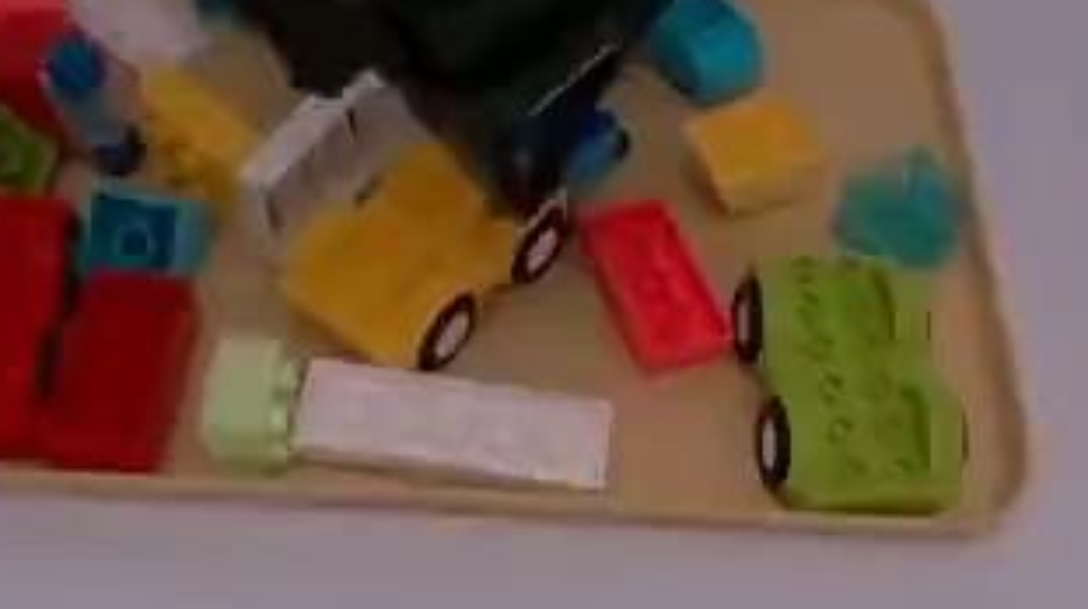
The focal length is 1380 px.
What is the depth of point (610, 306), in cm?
46.9
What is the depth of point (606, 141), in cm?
48.7
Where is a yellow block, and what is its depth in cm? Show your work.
Location: (757, 145)
Endpoints: (740, 104), (777, 206)
Apparent size = √((777 − 740)² + (206 − 104)²) = 109 px
Physical size ≈ 4.0 cm
Distance = focal length × physical size ÷ apparent size = 1380 × 4.0 ÷ 109 = 50.6 cm
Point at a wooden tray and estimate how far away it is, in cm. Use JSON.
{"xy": [858, 54], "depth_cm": 55.7}
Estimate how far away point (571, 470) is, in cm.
42.3
